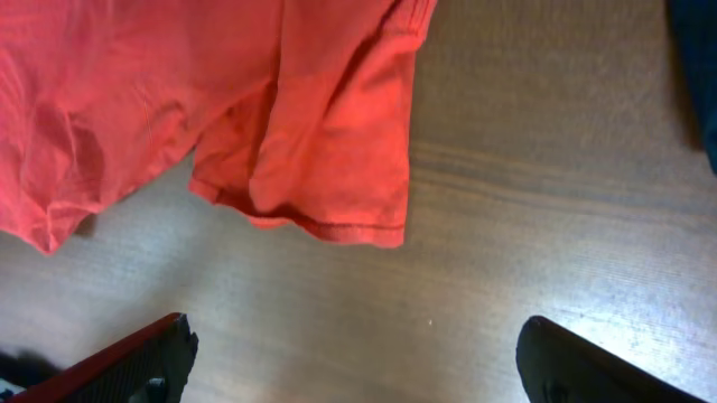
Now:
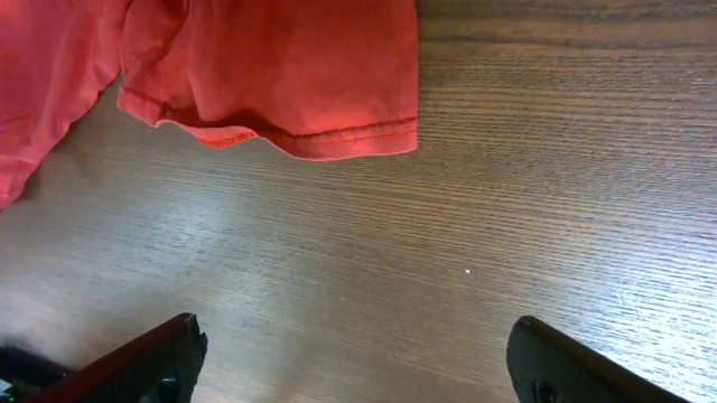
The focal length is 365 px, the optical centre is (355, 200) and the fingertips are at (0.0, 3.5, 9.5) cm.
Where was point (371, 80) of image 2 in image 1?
[377, 199]
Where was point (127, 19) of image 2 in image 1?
[205, 133]
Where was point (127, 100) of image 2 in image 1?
[195, 185]
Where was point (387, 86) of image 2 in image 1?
[387, 204]
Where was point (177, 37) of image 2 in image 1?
[240, 148]
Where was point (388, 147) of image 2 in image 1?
[384, 241]
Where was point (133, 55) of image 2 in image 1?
[206, 157]
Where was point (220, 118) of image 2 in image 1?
[270, 210]
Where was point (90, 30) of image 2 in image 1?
[168, 130]
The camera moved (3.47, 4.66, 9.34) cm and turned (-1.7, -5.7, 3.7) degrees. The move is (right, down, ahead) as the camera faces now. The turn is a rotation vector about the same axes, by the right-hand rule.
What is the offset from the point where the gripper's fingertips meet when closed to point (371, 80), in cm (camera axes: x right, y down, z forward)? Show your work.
In image 1: (377, 199)
Lens distortion: small
Corrected for the turn = (377, 199) rotated by (1.7, 5.7, -3.7) degrees = (413, 185)
Parallax in y = 185 − 80 = 105 px
Pixels from centre = 185 − 200 = -15 px
Depth = (focal length × move down − pixels from centre × move ahead) / parallax = (365 × 4.66 − (-15) × 9.34) / 105 = (1700.9 − (-140.1)) / 105 = 1841 / 105 = 17.5 cm
Right of the camera = (x − centre x) × depth / focal length = (371 − 355) × 17.5 / 365 = 0.8 cm
Down from the camera = (y − centre y) × depth / focal length = (80 − 200) × 17.5 / 365 = -5.8 cm
Offset = (right, down, depth) − fingertips = (0.8, -5.8, 17.5) − (0.0, 3.5, 9.5) = (0.8, -9.3, 8.0) cm
Is that point where the fingertips would close? no
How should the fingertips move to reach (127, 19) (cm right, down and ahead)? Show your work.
In image 1: (205, 133)
Lens distortion: small
Corrected for the turn = (205, 133) rotated by (1.7, 5.7, -3.7) degrees = (241, 133)
Parallax in x = 241 − 127 = 114 px
Pixels from centre = 241 − 355 = -114 px
Depth = (focal length × move right − pixels from centre × move ahead) / parallax = (365 × 3.47 − (-114) × 9.34) / 114 = (1266.55 − (-1064.76)) / 114 = 2331.31 / 114 = 20.5 cm
Right of the camera ≈ -13.0 cm
Down from the camera ≈ -10.4 cm
Offset = (right, down, depth) − fingertips = (-13.0, -10.4, 20.5) − (0.0, 3.5, 9.5) = (-13.0, -13.9, 11.0) cm
Is that point where the fingertips would close? no
